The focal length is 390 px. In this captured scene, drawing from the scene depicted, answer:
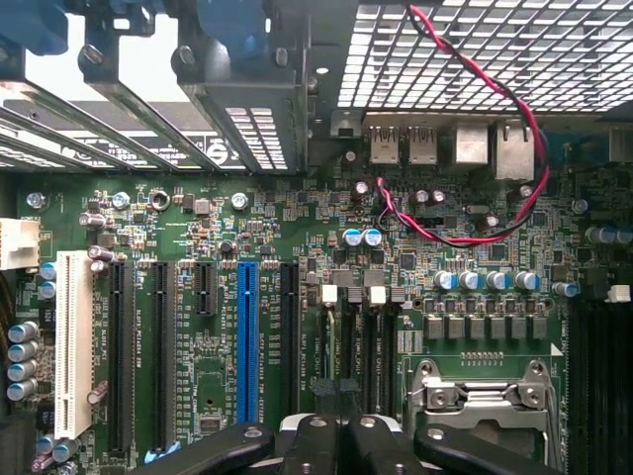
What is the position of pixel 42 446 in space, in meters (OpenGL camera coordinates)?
(-0.129, -0.097, -0.182)

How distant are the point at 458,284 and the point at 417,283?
0.020m

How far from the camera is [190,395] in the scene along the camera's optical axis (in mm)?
191

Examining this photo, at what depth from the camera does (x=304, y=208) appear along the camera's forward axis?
0.194 meters

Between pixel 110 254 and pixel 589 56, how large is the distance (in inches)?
8.01

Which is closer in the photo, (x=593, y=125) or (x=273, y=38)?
(x=273, y=38)

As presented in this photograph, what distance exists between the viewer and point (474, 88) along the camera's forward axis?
136mm

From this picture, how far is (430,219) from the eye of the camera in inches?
7.37

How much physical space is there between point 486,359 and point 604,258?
8.0cm

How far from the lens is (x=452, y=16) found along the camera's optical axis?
9.1cm

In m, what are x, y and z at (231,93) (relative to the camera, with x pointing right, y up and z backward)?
(-0.019, 0.034, -0.089)

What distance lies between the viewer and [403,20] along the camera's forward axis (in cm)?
9.3

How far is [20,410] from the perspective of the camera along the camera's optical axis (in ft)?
0.617

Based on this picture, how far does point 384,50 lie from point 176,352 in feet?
0.531

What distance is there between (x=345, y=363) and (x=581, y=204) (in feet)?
0.468

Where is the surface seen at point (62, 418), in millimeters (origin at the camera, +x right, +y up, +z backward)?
(-116, -81, -176)

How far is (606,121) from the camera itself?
0.167 m

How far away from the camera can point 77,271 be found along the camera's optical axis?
17.9 cm

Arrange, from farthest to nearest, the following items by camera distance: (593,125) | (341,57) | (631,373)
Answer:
1. (631,373)
2. (593,125)
3. (341,57)

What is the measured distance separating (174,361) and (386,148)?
14.4 centimetres

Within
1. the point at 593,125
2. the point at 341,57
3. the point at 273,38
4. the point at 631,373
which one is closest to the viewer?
the point at 273,38

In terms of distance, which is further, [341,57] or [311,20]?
[341,57]

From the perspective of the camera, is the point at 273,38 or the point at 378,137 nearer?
the point at 273,38
